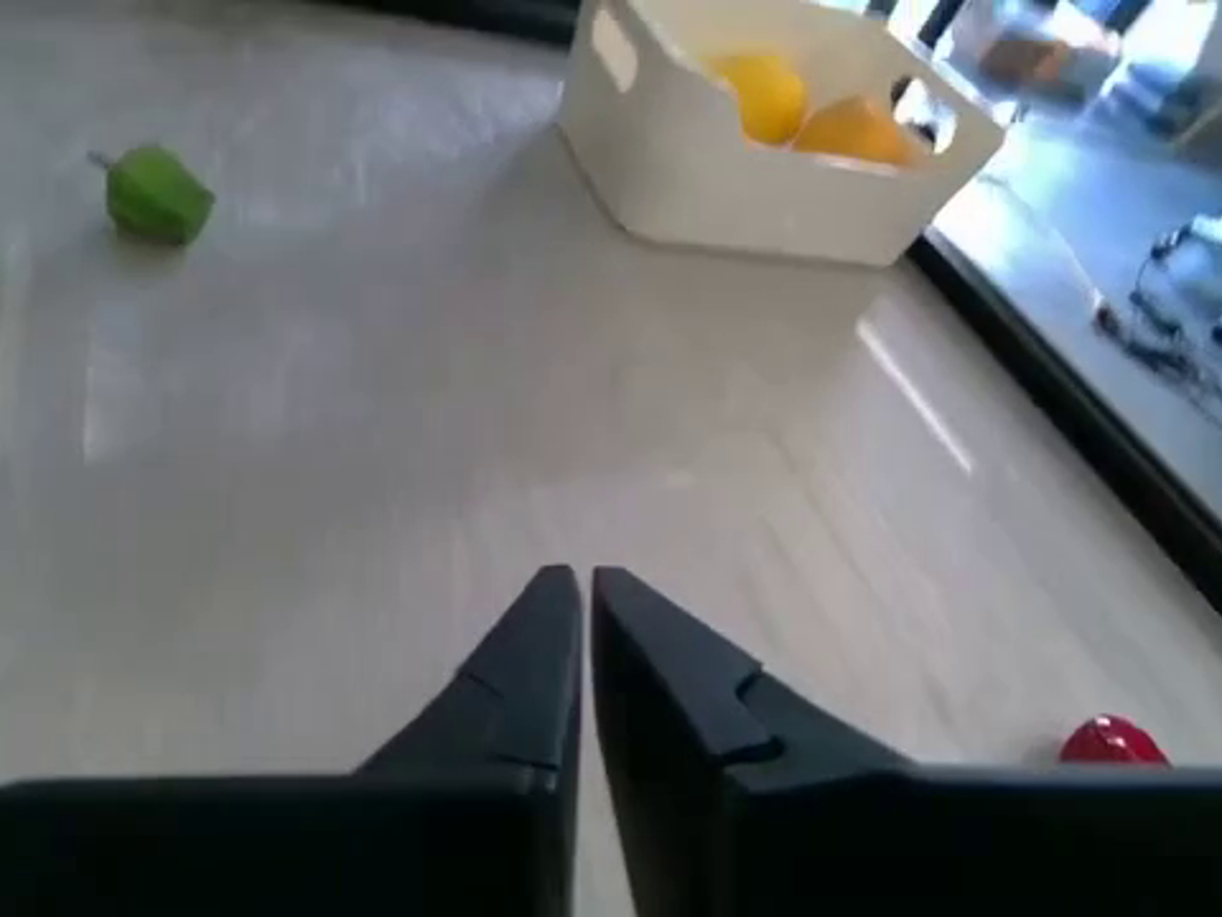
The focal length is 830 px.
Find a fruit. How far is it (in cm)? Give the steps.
Position in the image: (767, 85)
Endpoints: (744, 54), (790, 136)
Size in pixels = √((790 - 744)² + (136 - 54)²) = 94 px
Real size ≈ 5.0 cm
Distance = focal length × real size / size in pixels = 830 × 5.0 / 94 = 44.1 cm
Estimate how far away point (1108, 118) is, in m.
4.380
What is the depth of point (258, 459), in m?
0.240
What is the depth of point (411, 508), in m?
0.246
